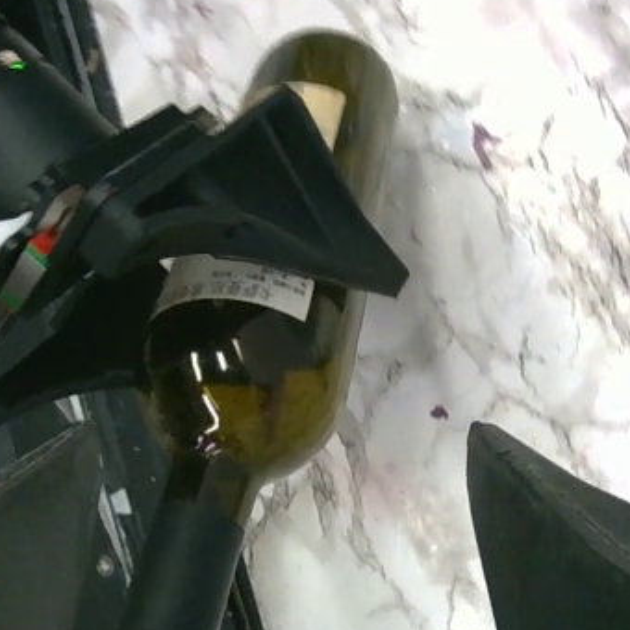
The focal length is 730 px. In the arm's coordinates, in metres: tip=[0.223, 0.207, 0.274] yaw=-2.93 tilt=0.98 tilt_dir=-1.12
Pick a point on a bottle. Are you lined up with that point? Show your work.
Bottle: at (252, 343)
Spot straight below the gripper: (464, 415)
Offset right in the image ~ -0.035 m
Offset up in the image ~ 0.027 m
Image right, in the arm's axes = (cos(yaw), sin(yaw)) = (cos(-2.93), sin(-2.93)) = (-0.978, -0.210)
Image up, in the arm's axes = (-sin(yaw), cos(yaw)) = (0.210, -0.978)
Move = offset right * image right + offset up * image up = -0.035 * (-0.978, -0.210) + 0.027 * (0.210, -0.978) = (0.040, -0.019) m
New position = tip + move = (0.223, 0.207) + (0.040, -0.019) = (0.263, 0.188) m
Distance to move = sqrt(0.040**2 + (-0.019)**2) = 0.044 m
Lined up (within 0.02 m)? 0.044 >= 0.02, so no
